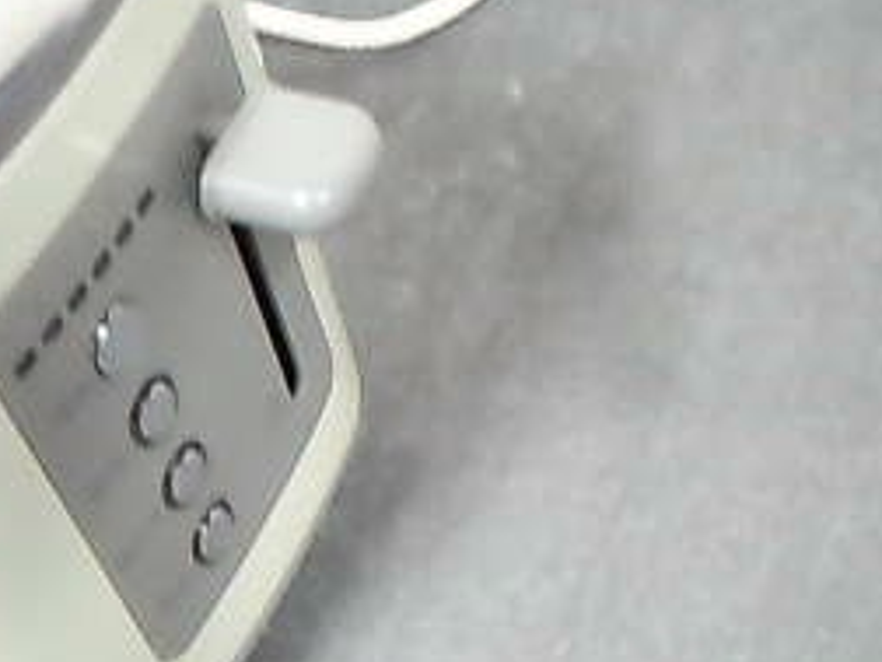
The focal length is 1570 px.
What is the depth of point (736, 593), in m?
0.366
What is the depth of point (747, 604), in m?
0.363
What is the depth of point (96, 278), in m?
0.268
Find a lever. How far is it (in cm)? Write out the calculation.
Position in the image: (285, 159)
Opposite edges: (218, 144), (364, 182)
Apparent span = sqrt((364 - 218)^2 + (182 - 144)^2) = 151 px
Real span: about 2.8 cm
Depth = focal length * real span / apparent span = 1570 * 2.8 / 151 = 29.1 cm
